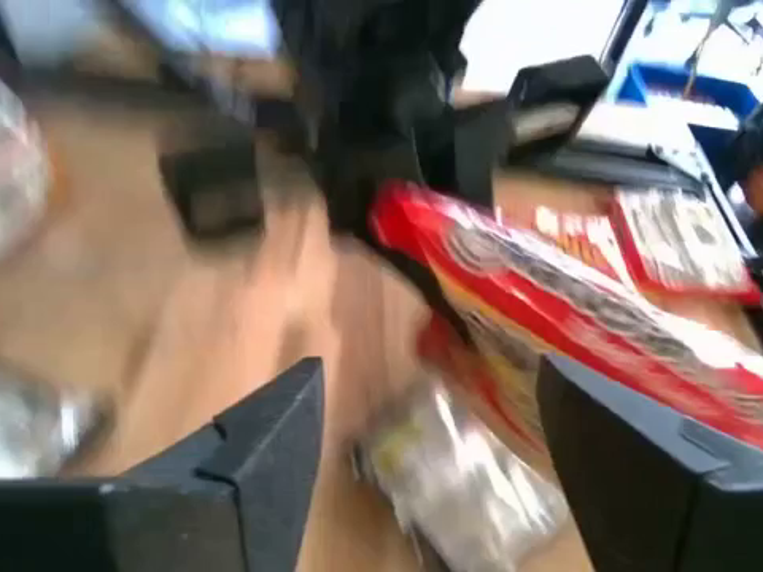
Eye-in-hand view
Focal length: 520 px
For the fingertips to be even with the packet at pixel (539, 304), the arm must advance 26 millimetres.
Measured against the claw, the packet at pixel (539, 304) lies right.
